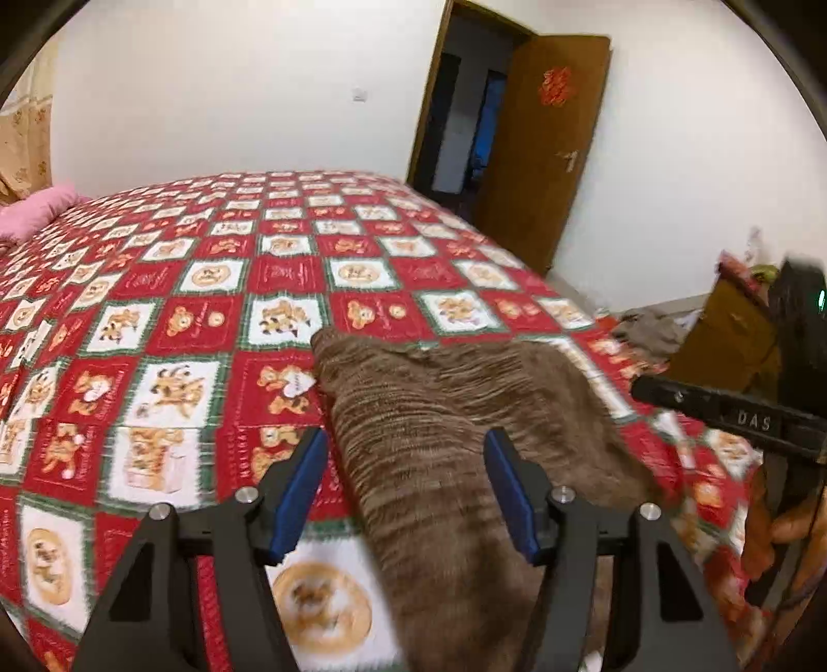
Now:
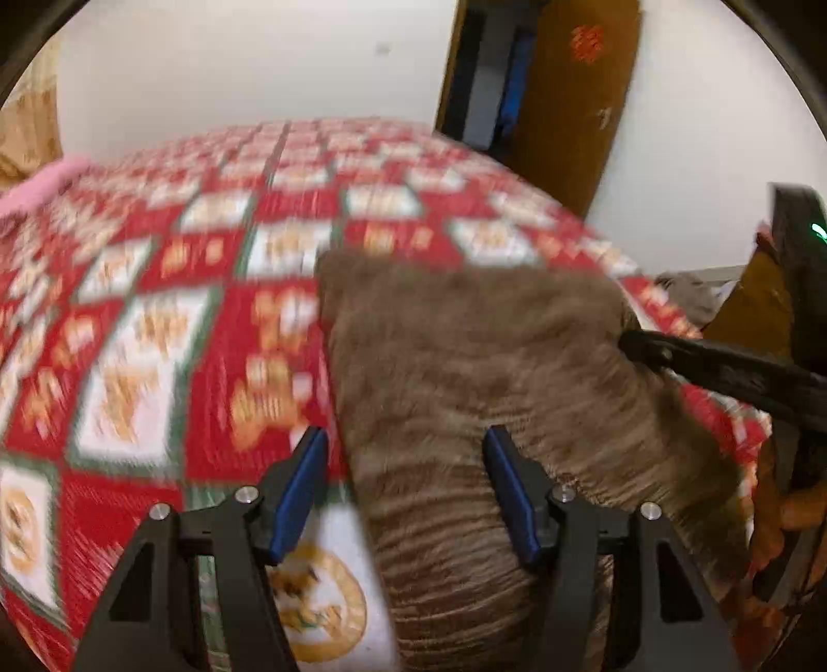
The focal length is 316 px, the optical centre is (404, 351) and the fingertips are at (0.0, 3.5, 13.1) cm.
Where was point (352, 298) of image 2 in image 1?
[345, 374]
